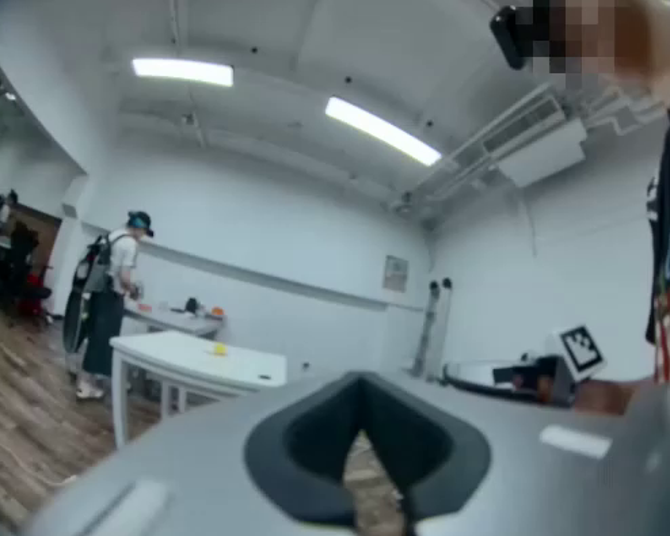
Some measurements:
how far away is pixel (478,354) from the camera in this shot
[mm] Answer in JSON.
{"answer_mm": 2033}
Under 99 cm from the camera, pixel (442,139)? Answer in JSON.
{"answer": false}
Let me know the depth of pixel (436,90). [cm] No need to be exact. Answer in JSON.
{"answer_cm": 152}
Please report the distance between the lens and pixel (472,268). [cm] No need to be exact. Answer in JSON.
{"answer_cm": 247}
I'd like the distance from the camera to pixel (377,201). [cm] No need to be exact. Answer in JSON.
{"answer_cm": 326}
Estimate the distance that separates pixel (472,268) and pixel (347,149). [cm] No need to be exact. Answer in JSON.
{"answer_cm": 240}
